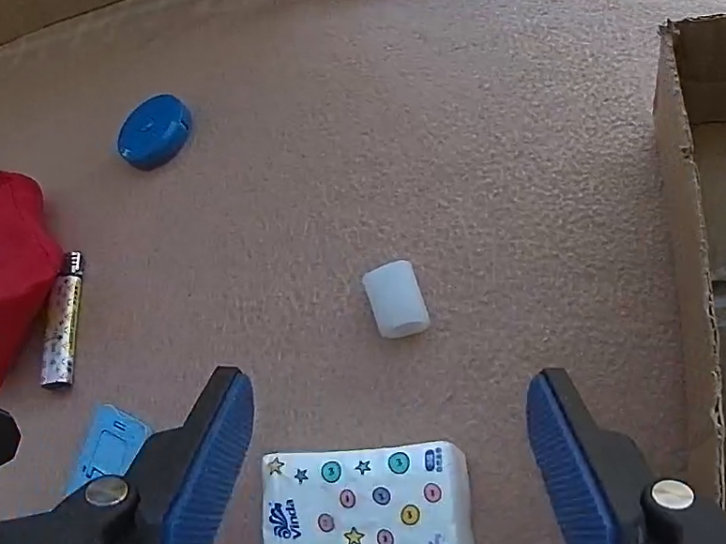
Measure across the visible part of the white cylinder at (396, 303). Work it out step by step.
Physical size ≈ 3.1 cm
Endpoints: (384, 264), (407, 336)
Size in pixels = √((407 − 384)² + (336 − 264)²) = 76 px
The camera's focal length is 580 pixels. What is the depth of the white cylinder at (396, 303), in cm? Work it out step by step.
Depth = focal length × physical size ÷ size in pixels = 580 × 3.1 ÷ 76 = 23.7 cm
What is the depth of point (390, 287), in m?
0.238
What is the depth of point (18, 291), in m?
0.266
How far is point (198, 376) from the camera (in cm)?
25.7
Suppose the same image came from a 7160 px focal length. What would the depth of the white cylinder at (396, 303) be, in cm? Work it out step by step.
Depth = focal length × physical size ÷ size in pixels = 7160 × 3.1 ÷ 76 = 292.1 cm
